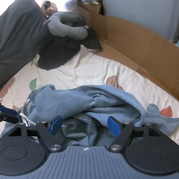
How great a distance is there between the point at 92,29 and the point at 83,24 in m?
0.08

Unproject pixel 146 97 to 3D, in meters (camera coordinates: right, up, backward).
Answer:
(0.249, -0.030, -0.403)

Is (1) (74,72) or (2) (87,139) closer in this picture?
(2) (87,139)

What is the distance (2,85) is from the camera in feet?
1.81

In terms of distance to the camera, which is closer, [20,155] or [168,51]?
[20,155]

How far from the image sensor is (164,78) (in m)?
0.41

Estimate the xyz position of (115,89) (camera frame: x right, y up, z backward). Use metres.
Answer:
(0.070, 0.001, -0.278)

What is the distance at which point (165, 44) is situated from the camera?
12.70 inches

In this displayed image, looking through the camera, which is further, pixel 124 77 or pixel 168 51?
pixel 124 77

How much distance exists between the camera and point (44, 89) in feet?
1.16

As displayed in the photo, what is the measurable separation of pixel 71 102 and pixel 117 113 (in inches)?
5.28

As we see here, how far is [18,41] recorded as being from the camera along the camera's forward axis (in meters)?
0.49

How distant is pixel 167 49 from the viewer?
0.33 m

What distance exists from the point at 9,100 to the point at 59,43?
0.45 metres

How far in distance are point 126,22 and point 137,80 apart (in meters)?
0.31

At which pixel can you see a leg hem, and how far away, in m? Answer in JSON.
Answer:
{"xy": [170, 121], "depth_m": 0.280}

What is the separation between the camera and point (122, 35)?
1.715 ft

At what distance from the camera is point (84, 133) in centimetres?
31.5
